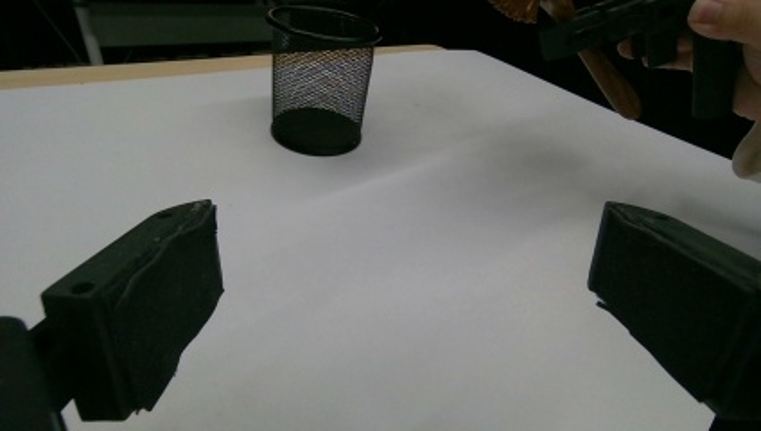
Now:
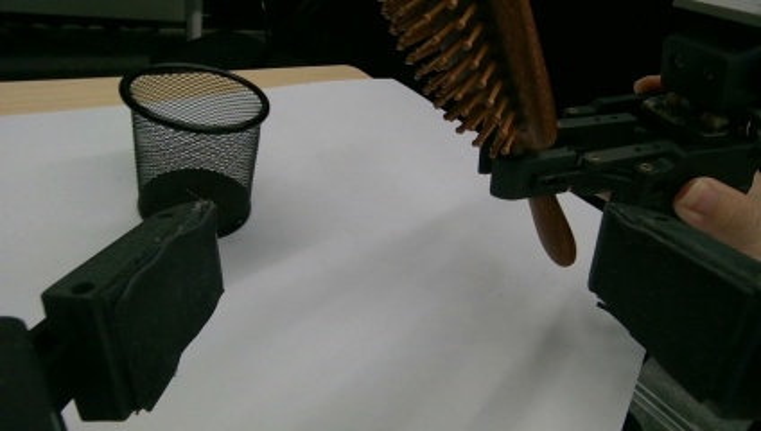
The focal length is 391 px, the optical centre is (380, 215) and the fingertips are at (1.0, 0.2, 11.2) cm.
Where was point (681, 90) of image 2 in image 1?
out of view
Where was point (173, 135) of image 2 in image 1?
[304, 61]
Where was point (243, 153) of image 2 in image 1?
[358, 82]
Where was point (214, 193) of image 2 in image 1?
[332, 124]
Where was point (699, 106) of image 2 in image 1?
out of view
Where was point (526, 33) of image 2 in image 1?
out of view
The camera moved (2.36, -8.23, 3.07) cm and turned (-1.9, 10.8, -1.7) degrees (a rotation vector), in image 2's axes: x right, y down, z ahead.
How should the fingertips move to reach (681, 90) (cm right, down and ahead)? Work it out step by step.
Match in image 1: out of view, so can't triangulate
Estimated depth: about 20.4 cm
Right of the camera: about 15.9 cm
Down from the camera: about -6.6 cm
Offset = (right, down, depth) - fingertips = (15.9, -6.6, 20.4) - (1.0, 0.2, 11.2) = (14.9, -6.8, 9.2) cm
Between the fingers? no
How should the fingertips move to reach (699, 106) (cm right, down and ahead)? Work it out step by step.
Match in image 1: out of view, so can't triangulate
Estimated depth: about 19.7 cm
Right of the camera: about 16.3 cm
Down from the camera: about -5.6 cm
Offset = (right, down, depth) - fingertips = (16.3, -5.6, 19.7) - (1.0, 0.2, 11.2) = (15.3, -5.8, 8.5) cm
Between the fingers? no
